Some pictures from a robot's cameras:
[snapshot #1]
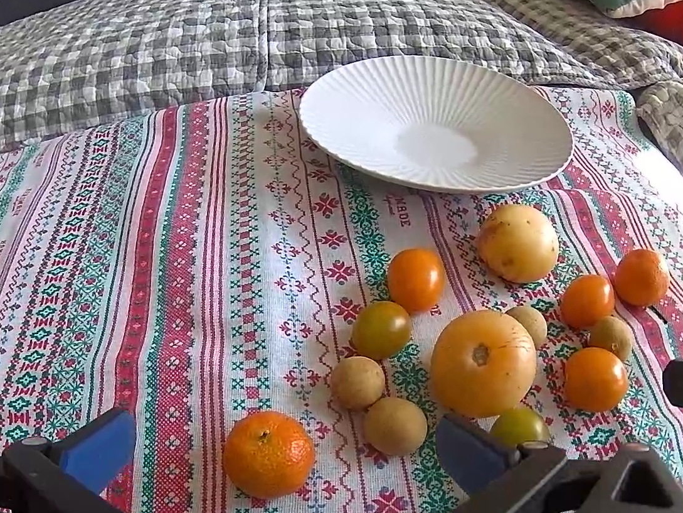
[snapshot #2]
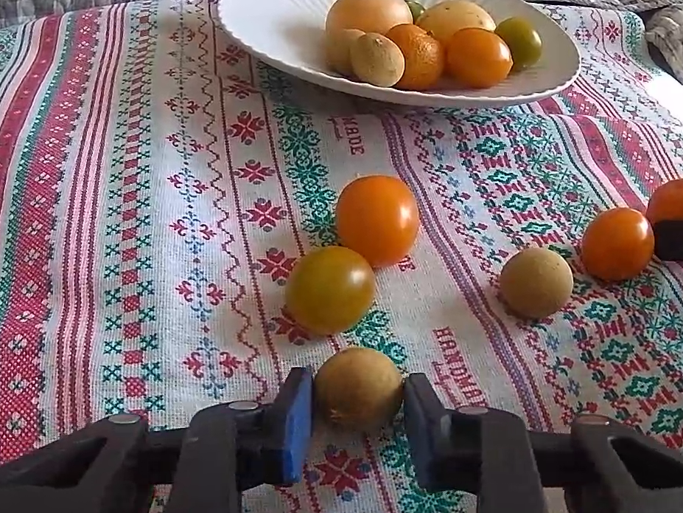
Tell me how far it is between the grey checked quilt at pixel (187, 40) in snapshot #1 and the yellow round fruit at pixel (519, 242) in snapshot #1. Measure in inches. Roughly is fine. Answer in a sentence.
The distance of the grey checked quilt at pixel (187, 40) in snapshot #1 from the yellow round fruit at pixel (519, 242) in snapshot #1 is about 15in.
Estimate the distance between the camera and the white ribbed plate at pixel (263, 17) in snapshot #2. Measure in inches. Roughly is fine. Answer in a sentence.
Relative to the camera, the white ribbed plate at pixel (263, 17) in snapshot #2 sits at a depth of 12in.
